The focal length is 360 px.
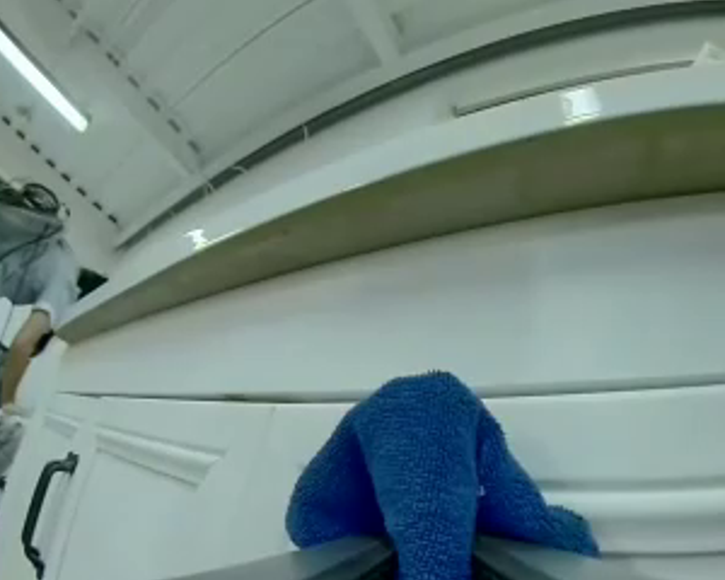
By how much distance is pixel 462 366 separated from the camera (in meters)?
0.136

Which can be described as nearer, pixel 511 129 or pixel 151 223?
pixel 511 129

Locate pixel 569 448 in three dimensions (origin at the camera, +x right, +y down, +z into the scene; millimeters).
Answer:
(62, 48, 92)

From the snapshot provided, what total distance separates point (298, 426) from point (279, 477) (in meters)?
0.025

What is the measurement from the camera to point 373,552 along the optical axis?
3.11 inches

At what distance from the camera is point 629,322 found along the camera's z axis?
0.108 metres

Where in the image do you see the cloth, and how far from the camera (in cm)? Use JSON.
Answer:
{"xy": [421, 544], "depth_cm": 7.7}

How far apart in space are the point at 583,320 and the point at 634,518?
73 millimetres

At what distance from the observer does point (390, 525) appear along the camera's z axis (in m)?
0.085

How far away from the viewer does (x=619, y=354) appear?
0.338 feet

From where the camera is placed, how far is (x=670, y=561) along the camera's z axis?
0.059 m

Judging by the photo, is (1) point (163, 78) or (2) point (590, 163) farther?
(1) point (163, 78)

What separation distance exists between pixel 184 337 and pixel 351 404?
0.679ft

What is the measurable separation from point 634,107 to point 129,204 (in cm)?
471.5

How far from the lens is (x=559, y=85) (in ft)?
5.113

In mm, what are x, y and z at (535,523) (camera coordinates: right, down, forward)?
(47, 66, 82)

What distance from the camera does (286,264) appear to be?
258 mm

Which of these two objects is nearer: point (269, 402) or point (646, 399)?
point (646, 399)
